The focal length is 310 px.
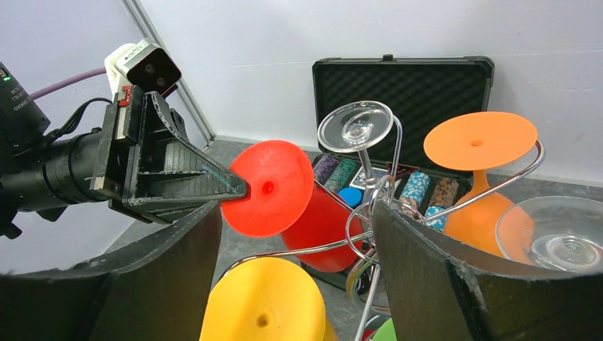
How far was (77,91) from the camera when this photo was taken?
0.742m

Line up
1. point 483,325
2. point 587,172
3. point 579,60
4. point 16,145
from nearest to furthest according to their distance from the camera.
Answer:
point 483,325, point 16,145, point 579,60, point 587,172

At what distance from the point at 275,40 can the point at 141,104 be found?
0.509 m

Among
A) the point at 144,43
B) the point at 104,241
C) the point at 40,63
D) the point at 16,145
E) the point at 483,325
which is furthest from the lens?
the point at 104,241

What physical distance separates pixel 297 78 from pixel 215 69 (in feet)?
0.858

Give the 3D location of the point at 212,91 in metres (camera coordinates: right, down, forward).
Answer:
(-0.263, -0.241, 0.922)

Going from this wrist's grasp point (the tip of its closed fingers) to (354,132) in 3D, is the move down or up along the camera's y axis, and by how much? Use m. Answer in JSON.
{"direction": "up", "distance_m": 0.052}

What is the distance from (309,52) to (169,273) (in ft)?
2.148

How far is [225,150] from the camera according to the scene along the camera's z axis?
96.8cm

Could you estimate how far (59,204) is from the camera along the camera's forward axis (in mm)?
255

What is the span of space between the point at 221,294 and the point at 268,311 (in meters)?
0.031

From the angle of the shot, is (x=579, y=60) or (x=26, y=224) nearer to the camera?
(x=579, y=60)

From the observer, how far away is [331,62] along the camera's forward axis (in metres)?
0.615

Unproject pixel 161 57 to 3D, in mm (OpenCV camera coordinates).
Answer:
(-127, -105, 280)

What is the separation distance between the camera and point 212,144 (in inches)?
39.65

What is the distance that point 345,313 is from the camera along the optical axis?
1.629ft

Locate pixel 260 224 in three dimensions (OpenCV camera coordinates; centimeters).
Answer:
(-2.7, 3.6, 21.0)

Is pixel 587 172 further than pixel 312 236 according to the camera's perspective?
Yes

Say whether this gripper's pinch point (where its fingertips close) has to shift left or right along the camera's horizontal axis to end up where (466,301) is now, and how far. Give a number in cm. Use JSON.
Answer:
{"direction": "right", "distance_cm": 3.8}

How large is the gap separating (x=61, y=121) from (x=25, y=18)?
219 millimetres

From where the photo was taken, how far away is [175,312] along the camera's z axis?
3.68 inches

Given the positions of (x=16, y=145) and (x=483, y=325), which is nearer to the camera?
(x=483, y=325)

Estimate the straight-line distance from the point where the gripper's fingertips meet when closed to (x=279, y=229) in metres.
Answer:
0.058

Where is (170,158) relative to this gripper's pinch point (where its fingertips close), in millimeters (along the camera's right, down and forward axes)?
(-100, -27, 91)

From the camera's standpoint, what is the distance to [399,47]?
1.872 ft

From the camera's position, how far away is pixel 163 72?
0.948ft

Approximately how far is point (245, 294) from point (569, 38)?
562mm
